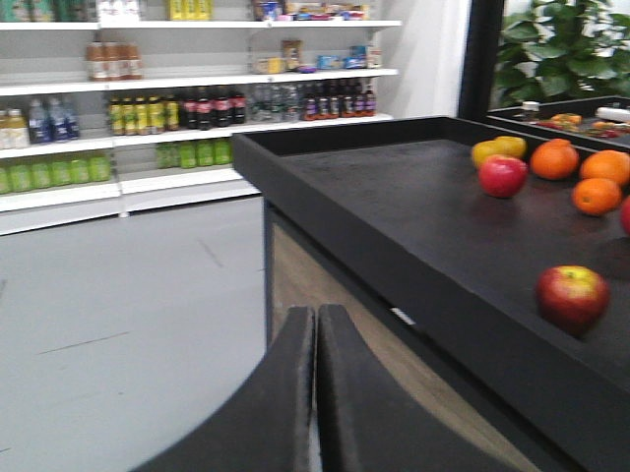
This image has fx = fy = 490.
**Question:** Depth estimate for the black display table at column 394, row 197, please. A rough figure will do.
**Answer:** Approx. 0.91 m.

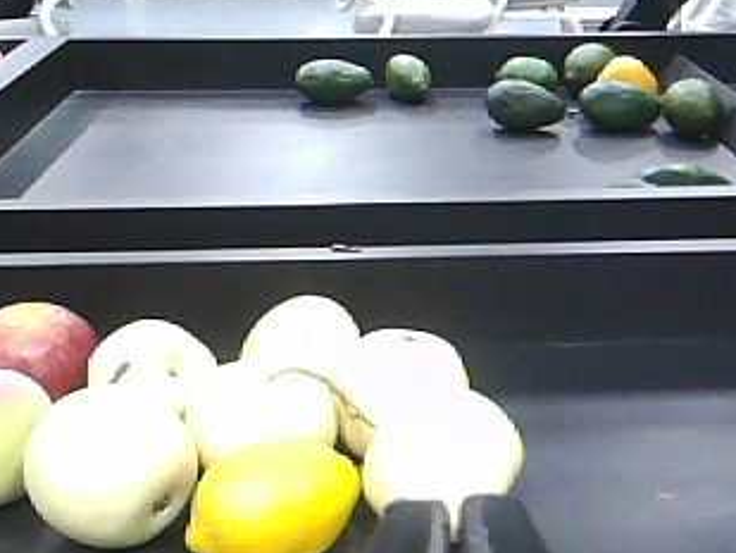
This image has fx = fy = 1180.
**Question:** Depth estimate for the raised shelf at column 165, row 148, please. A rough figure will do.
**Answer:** Approx. 1.34 m.

